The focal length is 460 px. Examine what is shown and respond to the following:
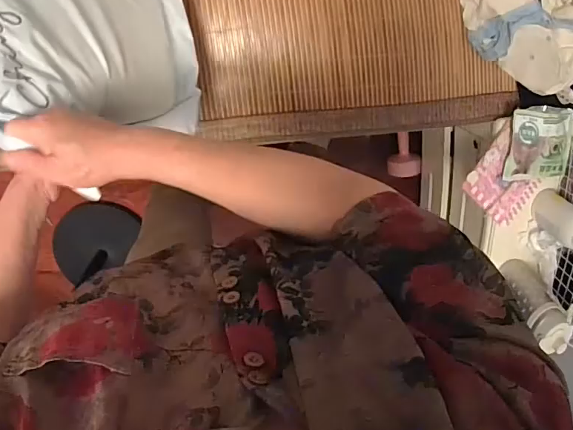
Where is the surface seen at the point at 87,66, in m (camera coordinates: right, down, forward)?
(-0.214, -0.163, 0.446)

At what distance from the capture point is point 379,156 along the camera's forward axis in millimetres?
1266

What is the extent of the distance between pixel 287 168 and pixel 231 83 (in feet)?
1.425

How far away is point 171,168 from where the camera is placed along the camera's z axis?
0.352 meters

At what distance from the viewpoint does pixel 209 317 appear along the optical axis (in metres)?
0.308

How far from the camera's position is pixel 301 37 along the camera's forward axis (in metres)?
0.739

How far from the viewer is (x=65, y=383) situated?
0.245 m

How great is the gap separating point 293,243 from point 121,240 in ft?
3.427

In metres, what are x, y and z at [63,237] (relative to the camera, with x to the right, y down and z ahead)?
(-0.658, 0.082, 1.248)

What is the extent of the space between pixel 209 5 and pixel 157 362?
627 mm

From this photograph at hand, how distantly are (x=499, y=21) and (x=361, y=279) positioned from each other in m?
0.638

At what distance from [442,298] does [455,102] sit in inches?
24.24

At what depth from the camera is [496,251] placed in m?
0.881

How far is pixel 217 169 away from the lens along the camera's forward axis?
0.361 metres

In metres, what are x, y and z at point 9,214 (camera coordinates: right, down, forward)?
(-0.288, 0.007, 0.418)

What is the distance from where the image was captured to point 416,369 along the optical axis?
22.2 centimetres

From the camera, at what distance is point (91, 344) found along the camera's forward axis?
250 millimetres
